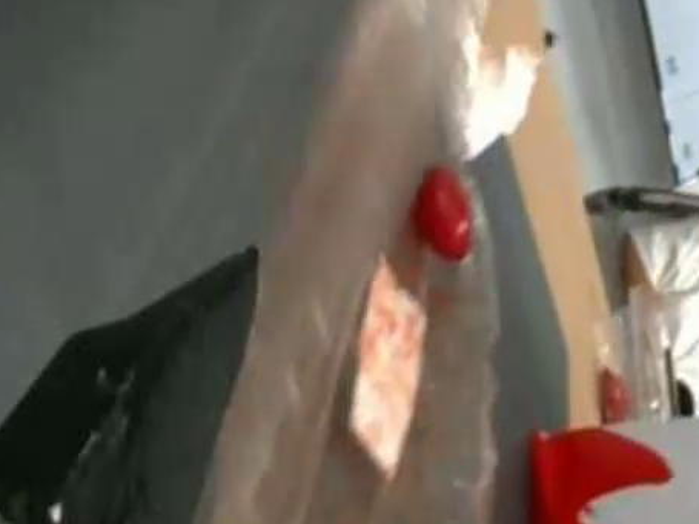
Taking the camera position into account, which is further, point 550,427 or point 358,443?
point 550,427

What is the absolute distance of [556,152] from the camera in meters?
0.695

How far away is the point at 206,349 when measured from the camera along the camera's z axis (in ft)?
0.366

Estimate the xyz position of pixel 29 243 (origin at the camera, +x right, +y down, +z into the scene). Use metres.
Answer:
(-0.058, -0.002, 0.150)

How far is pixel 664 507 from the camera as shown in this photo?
358mm

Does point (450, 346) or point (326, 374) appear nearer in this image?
point (326, 374)

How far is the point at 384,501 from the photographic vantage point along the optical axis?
24.7 cm

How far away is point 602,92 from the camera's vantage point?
3.175 meters

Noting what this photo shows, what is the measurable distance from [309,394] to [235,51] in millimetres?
76

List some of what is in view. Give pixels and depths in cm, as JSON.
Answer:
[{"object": "tray", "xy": [363, 418], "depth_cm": 23.6}]

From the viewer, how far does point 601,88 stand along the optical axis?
124.72 inches

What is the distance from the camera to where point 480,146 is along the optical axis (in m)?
0.365

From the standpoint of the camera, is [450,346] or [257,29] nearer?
[257,29]

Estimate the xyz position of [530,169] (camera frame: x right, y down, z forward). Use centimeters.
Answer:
(14.2, -5.4, 57.1)

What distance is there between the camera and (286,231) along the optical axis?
23.2 cm

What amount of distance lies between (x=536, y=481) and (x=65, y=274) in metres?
0.331

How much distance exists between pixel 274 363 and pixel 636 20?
310.6 cm

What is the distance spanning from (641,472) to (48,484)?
14.21 inches
